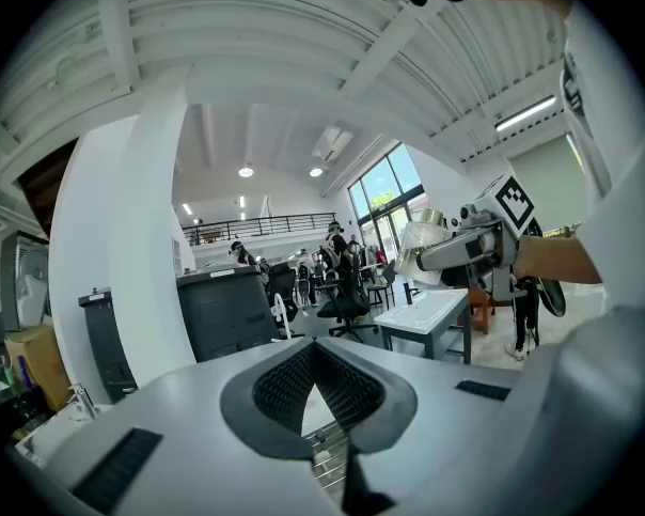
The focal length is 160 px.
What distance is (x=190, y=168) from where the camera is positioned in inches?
152.91

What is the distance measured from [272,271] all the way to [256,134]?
4068mm

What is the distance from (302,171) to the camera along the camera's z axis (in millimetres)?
5587

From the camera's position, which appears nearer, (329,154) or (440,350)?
(440,350)

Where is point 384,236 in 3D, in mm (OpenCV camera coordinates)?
(2041, -697, 5058)

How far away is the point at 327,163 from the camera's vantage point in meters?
5.460

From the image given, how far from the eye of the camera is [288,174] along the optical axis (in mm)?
5637

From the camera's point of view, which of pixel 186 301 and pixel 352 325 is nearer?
pixel 186 301

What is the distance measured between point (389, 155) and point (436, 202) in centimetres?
212.8

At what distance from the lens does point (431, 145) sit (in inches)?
68.01

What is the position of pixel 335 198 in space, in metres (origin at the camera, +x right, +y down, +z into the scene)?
(0.561, -2.483, 6.425)

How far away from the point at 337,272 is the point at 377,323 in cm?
117.2

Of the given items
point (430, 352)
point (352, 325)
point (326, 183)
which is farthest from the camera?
point (326, 183)

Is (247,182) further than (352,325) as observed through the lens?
Yes

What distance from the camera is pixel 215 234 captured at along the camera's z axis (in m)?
4.582

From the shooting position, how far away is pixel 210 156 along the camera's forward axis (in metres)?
3.794

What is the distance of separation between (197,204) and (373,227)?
6125 mm

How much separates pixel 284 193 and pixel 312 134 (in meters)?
2.308

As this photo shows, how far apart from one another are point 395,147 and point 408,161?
0.619 m

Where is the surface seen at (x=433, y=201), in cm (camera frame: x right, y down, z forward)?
(262.4, -133.6, 329.2)

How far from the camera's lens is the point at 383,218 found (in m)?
4.953

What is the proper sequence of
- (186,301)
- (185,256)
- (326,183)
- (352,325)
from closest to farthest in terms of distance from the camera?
(186,301) < (352,325) < (185,256) < (326,183)

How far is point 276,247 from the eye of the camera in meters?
5.230
